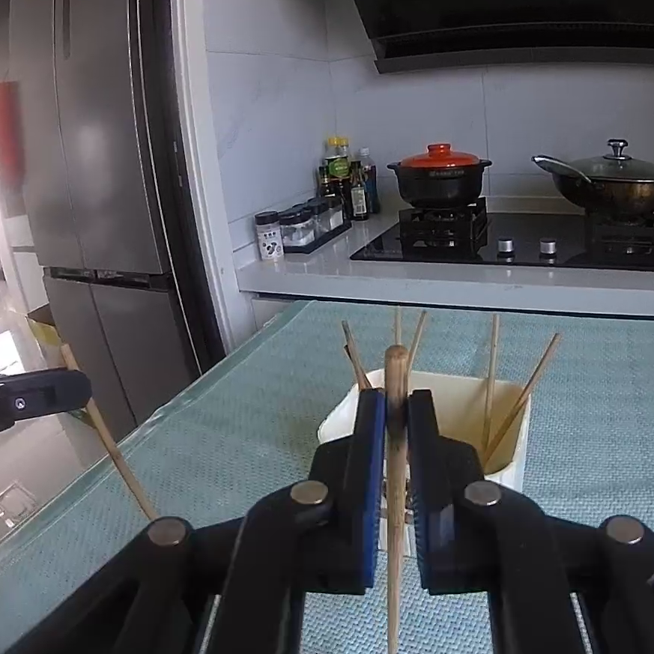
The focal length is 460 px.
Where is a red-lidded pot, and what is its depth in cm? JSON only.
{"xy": [435, 178], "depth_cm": 102.3}
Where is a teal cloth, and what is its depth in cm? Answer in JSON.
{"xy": [631, 428], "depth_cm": 48.3}
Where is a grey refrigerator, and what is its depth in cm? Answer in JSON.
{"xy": [94, 205], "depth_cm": 107.2}
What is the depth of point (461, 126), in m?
1.28
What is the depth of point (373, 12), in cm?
107.2
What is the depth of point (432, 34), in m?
1.09
